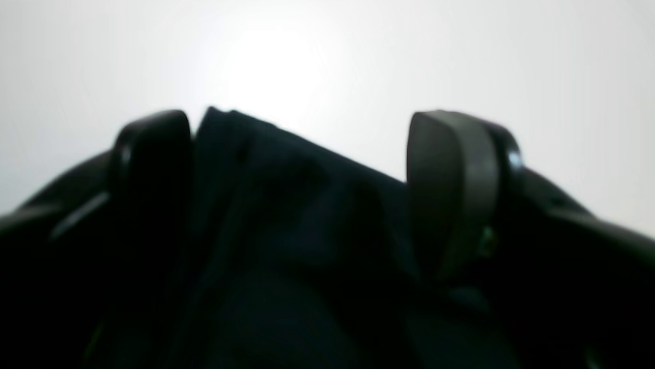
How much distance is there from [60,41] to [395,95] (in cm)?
12.7

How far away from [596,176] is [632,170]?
23mm

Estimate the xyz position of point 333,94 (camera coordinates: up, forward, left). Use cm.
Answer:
(3.6, 16.1, -0.2)

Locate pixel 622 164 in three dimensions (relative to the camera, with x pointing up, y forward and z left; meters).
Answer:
(0.009, 0.198, -0.137)

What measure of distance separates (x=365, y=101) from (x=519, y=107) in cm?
7.4

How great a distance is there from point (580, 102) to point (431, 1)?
0.283 ft

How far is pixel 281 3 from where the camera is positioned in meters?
0.162

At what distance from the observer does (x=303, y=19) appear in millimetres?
163

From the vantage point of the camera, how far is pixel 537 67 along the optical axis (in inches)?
7.67

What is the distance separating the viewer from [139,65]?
0.141 m

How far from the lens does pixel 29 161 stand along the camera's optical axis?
12.6 cm

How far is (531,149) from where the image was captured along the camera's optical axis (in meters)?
0.184

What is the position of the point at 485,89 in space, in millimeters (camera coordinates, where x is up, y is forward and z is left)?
(42, 183, -70)

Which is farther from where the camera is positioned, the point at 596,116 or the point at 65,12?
the point at 596,116

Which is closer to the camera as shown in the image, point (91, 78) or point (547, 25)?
point (91, 78)

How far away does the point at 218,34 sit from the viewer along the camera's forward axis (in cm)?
15.2

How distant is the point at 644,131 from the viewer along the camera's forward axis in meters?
0.206

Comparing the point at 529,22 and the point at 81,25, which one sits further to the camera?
the point at 529,22

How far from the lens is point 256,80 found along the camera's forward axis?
0.500 feet

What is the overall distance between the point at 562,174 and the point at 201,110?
0.156 m

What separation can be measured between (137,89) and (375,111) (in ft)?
0.297
